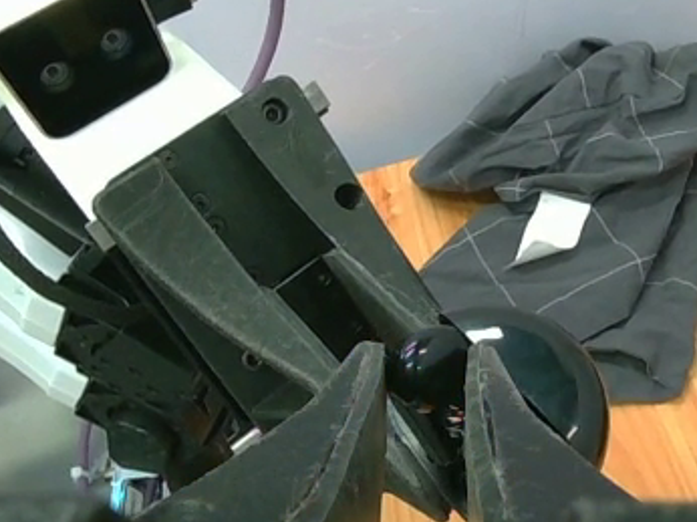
Please compute the straight-line distance between pixel (x=154, y=442) and pixel (x=129, y=117). Answer in cm. Format: JSON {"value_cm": 23.1}
Report the point-to-point distance between pixel (x=559, y=424) and pixel (x=567, y=127). Answer in cm. Format: JSON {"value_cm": 47.3}
If you measured from the camera, how much farther would pixel (x=567, y=127) be than pixel (x=25, y=172) (cm)? Format: JSON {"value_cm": 27.6}
